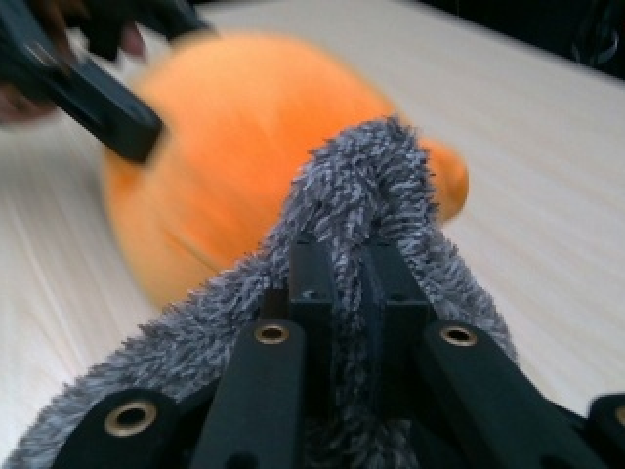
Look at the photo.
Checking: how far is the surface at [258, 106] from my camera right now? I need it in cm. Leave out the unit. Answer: 13.9
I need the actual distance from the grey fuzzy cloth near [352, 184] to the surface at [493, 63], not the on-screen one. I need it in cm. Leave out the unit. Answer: 42.2
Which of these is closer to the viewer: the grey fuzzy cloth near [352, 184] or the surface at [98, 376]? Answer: surface at [98, 376]
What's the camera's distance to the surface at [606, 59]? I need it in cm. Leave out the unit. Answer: 159.0
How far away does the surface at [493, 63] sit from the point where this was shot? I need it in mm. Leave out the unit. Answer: 449
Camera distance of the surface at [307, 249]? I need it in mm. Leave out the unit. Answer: 91
